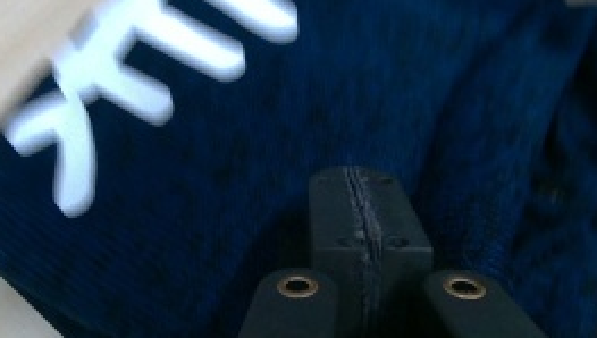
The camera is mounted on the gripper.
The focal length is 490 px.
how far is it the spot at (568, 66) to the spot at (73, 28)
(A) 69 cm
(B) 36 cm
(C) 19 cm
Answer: C
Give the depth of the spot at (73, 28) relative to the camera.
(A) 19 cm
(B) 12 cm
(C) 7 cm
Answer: A
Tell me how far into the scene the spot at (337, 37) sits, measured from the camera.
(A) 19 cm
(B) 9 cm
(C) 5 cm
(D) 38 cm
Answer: A
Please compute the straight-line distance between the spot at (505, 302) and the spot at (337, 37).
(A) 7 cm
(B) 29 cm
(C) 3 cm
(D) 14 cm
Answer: D
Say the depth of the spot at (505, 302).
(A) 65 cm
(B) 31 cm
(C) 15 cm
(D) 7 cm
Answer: D
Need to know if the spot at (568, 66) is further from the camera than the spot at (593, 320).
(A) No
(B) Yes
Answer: B
